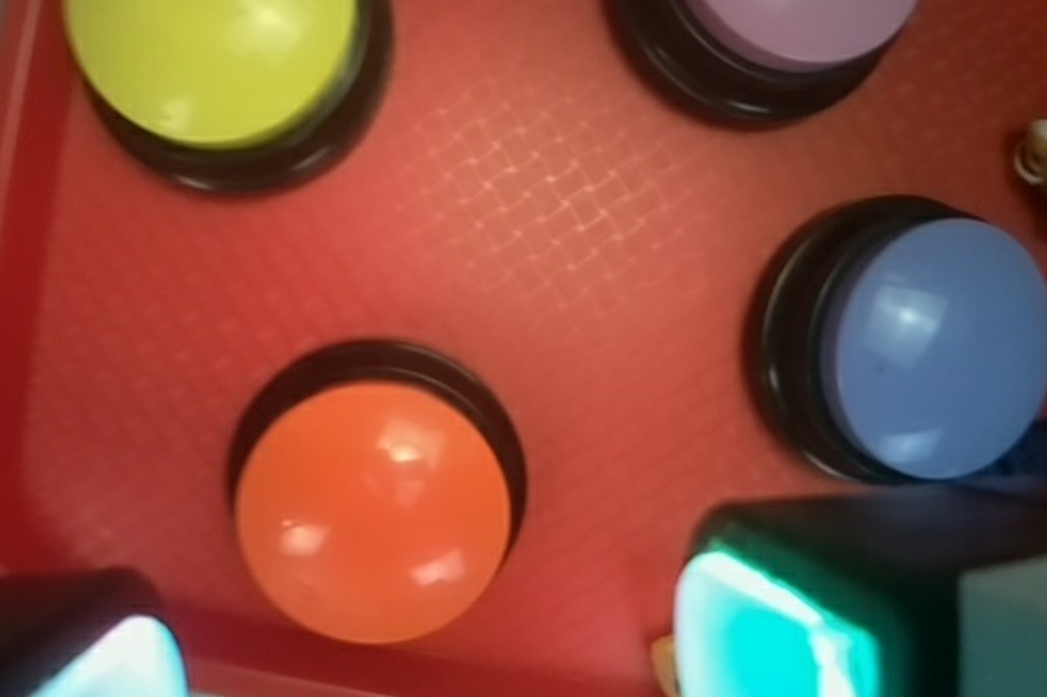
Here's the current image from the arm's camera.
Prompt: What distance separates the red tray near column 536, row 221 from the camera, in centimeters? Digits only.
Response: 19.0

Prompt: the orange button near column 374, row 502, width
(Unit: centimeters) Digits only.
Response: 6.7

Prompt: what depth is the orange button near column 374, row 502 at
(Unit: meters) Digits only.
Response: 0.162

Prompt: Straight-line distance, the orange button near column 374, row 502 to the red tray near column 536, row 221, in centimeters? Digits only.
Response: 9.0

